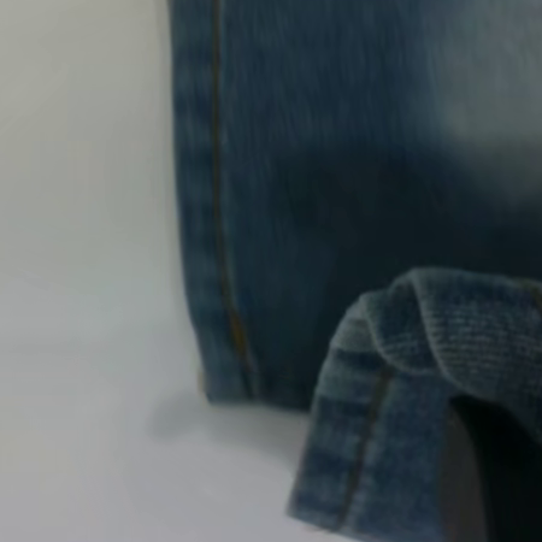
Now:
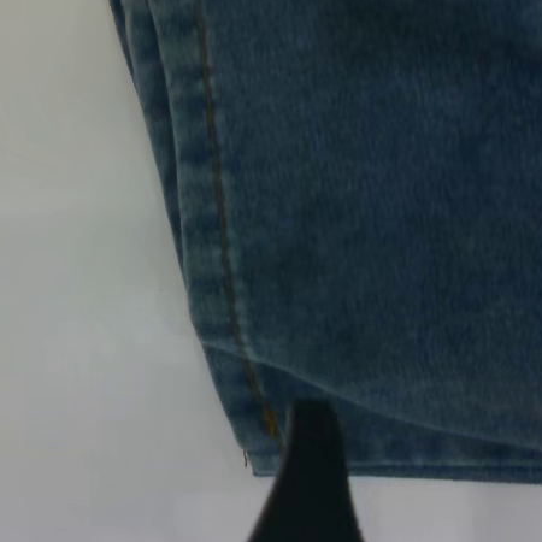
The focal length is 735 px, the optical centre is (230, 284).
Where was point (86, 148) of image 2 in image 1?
out of view
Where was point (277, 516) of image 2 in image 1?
on the gripper
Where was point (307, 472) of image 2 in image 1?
on the gripper
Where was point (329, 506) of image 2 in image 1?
on the gripper
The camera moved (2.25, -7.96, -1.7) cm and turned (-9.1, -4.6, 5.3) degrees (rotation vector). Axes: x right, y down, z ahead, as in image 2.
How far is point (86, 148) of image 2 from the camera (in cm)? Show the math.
Match in image 1: out of view, so can't triangulate
Depth by eye: about 21.3 cm
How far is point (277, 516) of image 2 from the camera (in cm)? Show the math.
Match in image 1: it moves with the camera, so can't triangulate
Depth by eye: about 9.0 cm
